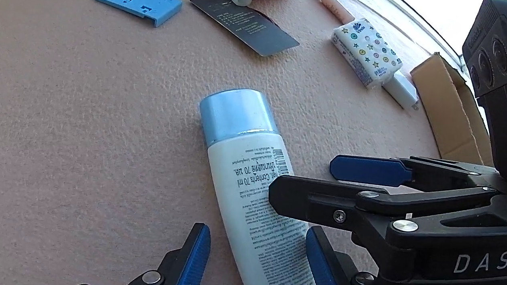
**Question:** Which side of the white charger is the inner side, facing the dark card located at x=244, y=24, in the image, left or right?
**Answer:** Left.

**Question:** Taking x as the pixel column, increasing rightward, which object would argmin over x return: the tissue pack or the light blue cap located at x=238, y=117?
**Answer:** The light blue cap.

**Question:** Spin the picture half a turn in its own plane. Which side of the tissue pack is the light blue cap located at x=238, y=117 on then, right or left?
**Answer:** Right.

